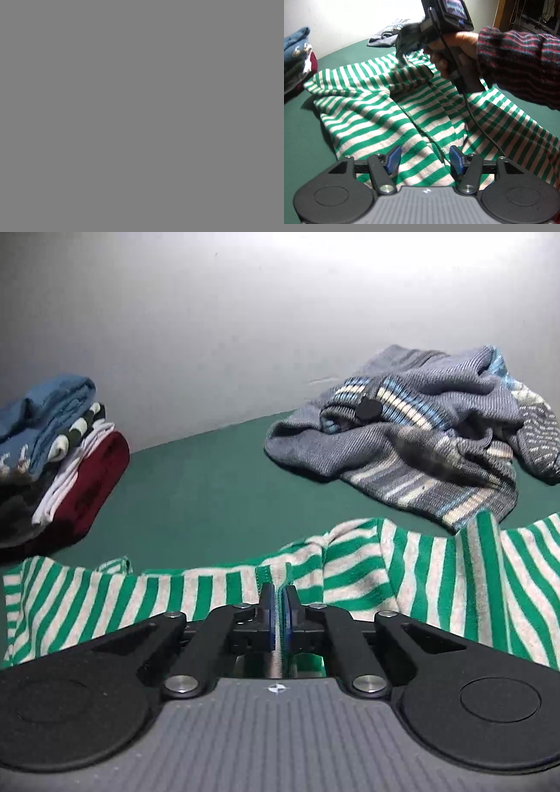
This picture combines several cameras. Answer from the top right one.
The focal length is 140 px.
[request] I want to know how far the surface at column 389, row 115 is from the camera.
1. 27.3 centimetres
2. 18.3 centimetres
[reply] 2
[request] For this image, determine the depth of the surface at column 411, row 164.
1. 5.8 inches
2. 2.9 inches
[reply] 1
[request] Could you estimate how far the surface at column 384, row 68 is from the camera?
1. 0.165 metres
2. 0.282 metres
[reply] 2
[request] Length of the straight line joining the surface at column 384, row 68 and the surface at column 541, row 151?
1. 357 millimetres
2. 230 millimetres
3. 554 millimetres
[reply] 1
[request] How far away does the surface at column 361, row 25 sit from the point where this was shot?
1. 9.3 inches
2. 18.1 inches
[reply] 2
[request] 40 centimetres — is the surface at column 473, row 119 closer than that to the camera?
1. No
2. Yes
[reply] 2
